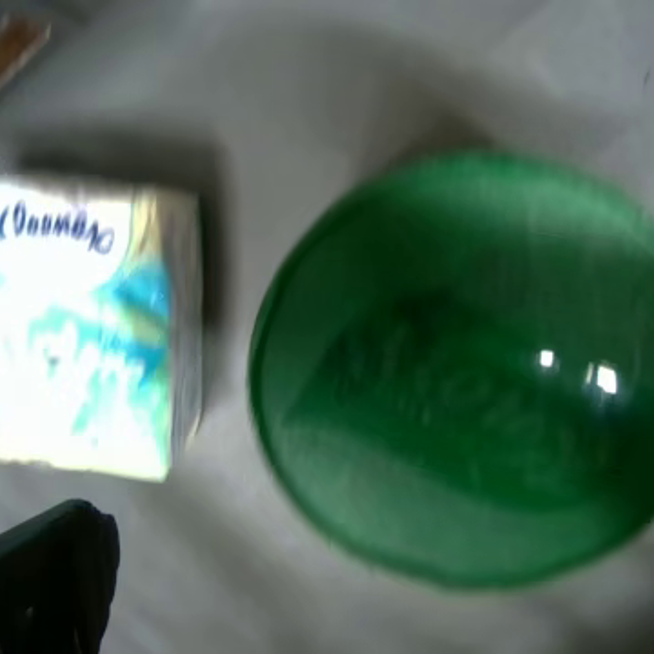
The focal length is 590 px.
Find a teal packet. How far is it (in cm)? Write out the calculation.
Location: (80, 266)
Edge pixels: (75, 178), (75, 469)
Span in pixels = 469 − 178 = 291 px
True span ≈ 7.4 cm
Depth = focal length × true span / span in pixels = 590 × 7.4 / 291 = 15.0 cm
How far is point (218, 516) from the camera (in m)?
0.190
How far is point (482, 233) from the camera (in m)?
0.074
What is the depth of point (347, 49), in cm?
14.7
